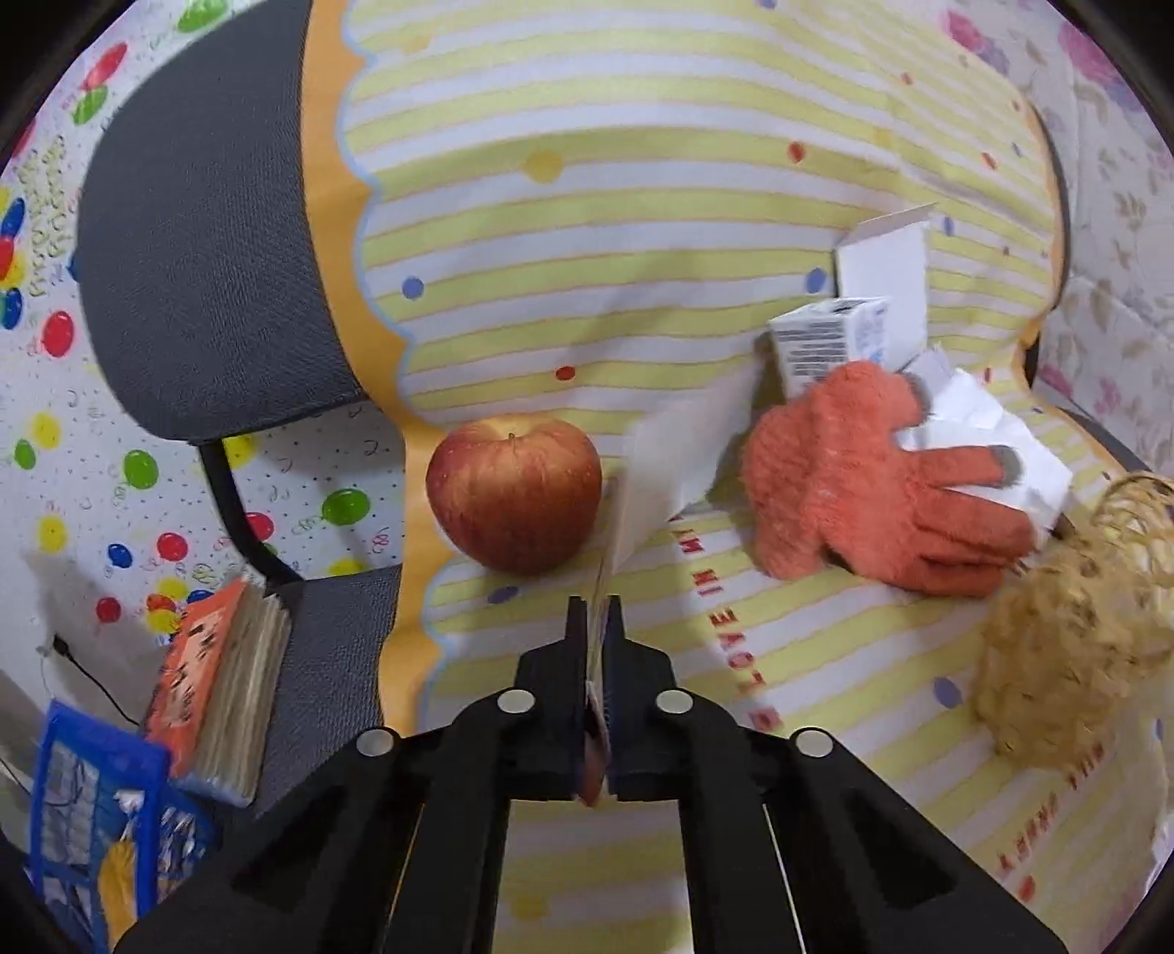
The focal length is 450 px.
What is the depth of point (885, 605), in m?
0.157
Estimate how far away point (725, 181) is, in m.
0.150
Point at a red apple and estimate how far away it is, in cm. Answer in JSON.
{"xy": [516, 490], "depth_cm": 17.5}
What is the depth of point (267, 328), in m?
0.158
